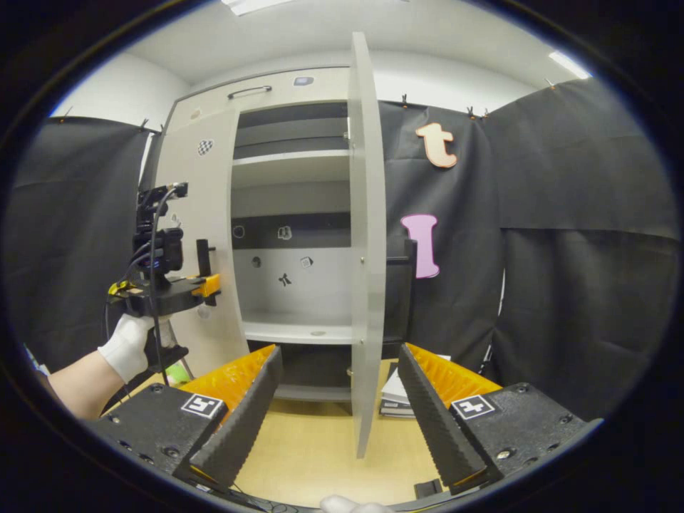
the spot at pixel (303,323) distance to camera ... 65.0 cm.
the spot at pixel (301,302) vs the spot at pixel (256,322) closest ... The spot at pixel (256,322).
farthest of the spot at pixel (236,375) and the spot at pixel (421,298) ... The spot at pixel (421,298).
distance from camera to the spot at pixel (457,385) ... 8.5 cm.
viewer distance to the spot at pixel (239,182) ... 59.5 cm.
